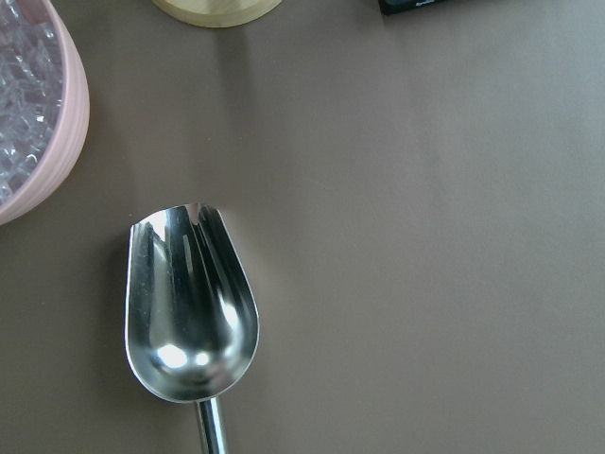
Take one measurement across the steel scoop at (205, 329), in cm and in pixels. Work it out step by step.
True size ≈ 9.9 cm
Edges: (125, 329), (259, 329)
Size in pixels = 259 - 125 = 134 px
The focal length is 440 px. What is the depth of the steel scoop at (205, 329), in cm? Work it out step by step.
Depth = focal length * true size / size in pixels = 440 * 9.9 / 134 = 32.5 cm
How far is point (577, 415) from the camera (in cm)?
35.0
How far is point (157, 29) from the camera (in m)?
0.36
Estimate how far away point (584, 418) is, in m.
0.35
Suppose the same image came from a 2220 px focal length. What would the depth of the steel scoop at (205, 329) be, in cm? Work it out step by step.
Depth = focal length * true size / size in pixels = 2220 * 9.9 / 134 = 164.0 cm
